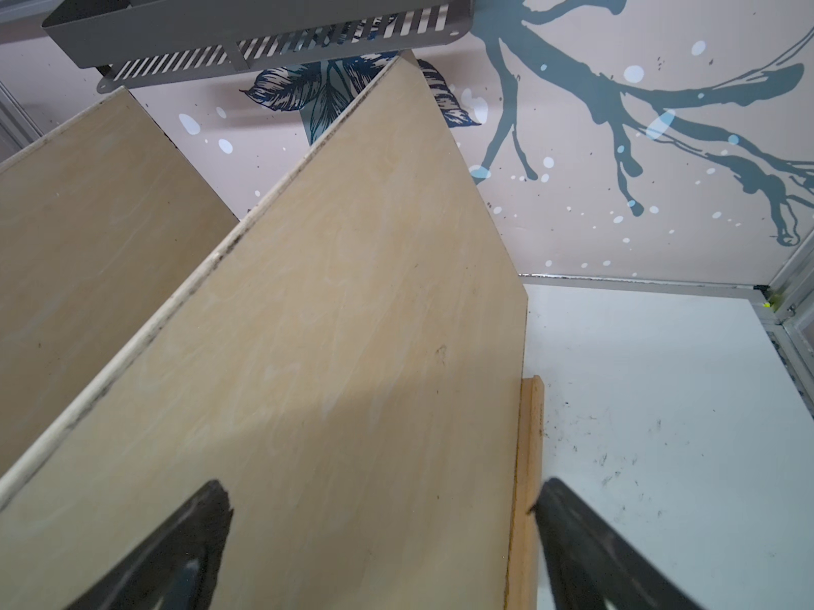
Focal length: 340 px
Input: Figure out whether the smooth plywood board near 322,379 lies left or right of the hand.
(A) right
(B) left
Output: B
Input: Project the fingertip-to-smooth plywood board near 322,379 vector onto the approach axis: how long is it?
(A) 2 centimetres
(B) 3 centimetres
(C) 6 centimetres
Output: C
